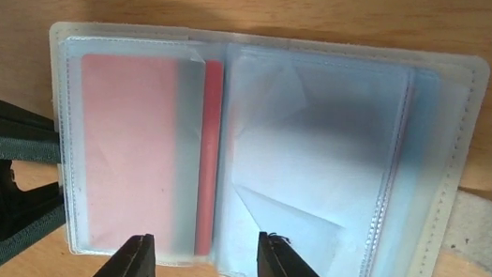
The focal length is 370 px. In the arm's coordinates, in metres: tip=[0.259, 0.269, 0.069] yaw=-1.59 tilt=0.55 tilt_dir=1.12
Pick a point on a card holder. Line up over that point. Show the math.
Card holder: pixel (204, 140)
Going straight down, the gripper lands at: (270, 190)
Gap right in the picture ≈ -0.024 m
Gap up in the picture ≈ 0.017 m
Picture right, in the arm's axes = (cos(yaw), sin(yaw)) = (cos(-1.59), sin(-1.59)) = (-0.019, -1.000)
Picture up, in the arm's axes = (-sin(yaw), cos(yaw)) = (1.000, -0.019)
Move = gap right · picture right + gap up · picture up = -0.024 · (-0.019, -1.000) + 0.017 · (1.000, -0.019) = (0.017, 0.024) m
New position = tip + move = (0.259, 0.269) + (0.017, 0.024) = (0.276, 0.293) m
Distance to move = √(0.017² + 0.024²) = 0.029 m
Already lined up (within 0.02 m)? 0.029 ≥ 0.02, so no
